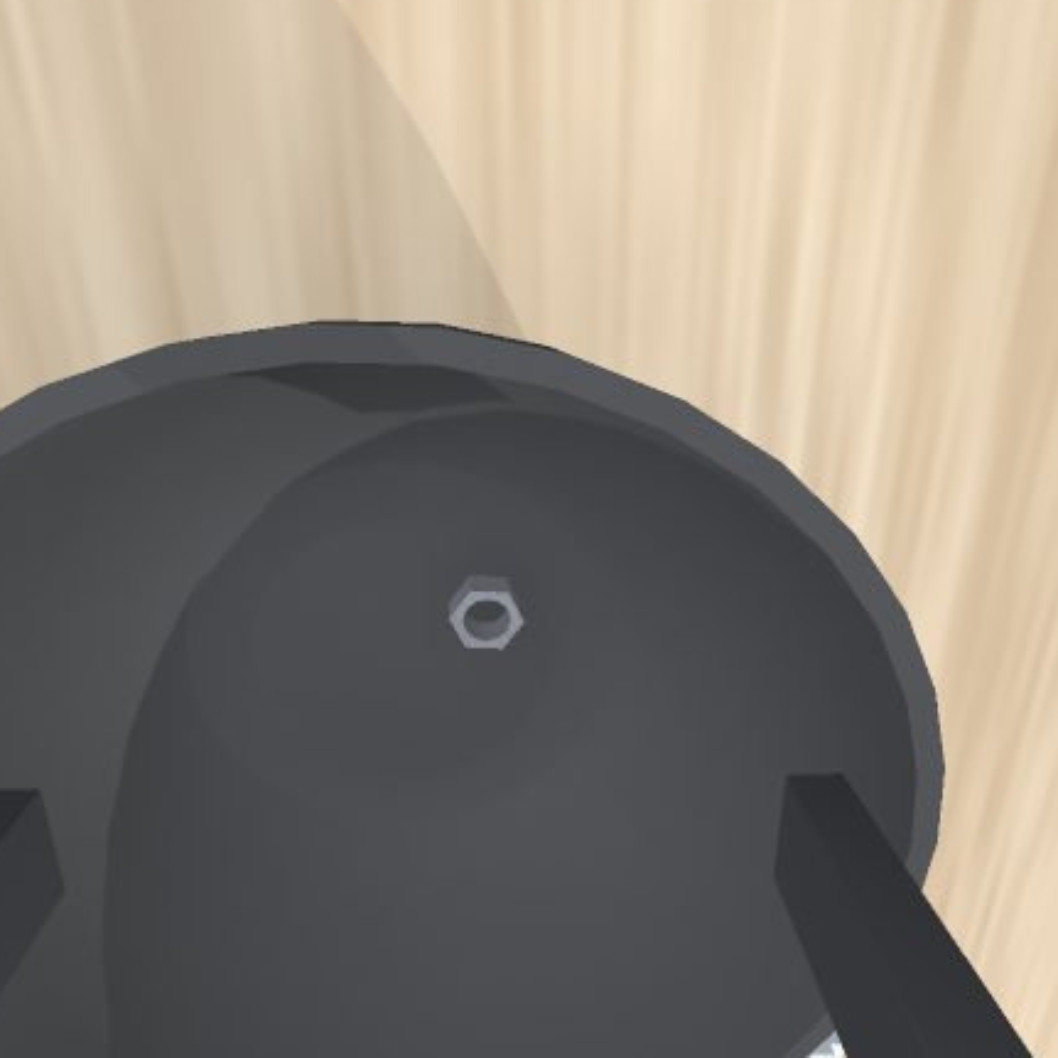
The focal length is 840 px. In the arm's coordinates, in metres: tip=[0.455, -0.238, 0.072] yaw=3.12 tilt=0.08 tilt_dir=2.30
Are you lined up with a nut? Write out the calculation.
Nut: pixel (489, 629)
Where the gripper would land: (426, 639)
Error right in the picture ≈ 0.010 m
Error up in the picture ≈ 0.002 m
Picture right, in the arm's axes = (cos(yaw), sin(yaw)) = (cos(3.12), sin(3.12)) = (-1.000, 0.022)
Picture up, in the arm's axes = (-sin(yaw), cos(yaw)) = (-0.022, -1.000)
Move = error right × picture right + error up × picture up = 0.010 × (-1.000, 0.022) + 0.002 × (-0.022, -1.000) = (-0.010, -0.002) m
New position = tip + move = (0.455, -0.238) + (-0.010, -0.002) = (0.445, -0.240) m
Length of the move = √((-0.010)² + (-0.002)²) = 0.010 m
Lined up (within 0.02 m)? 0.010 < 0.02, so yes
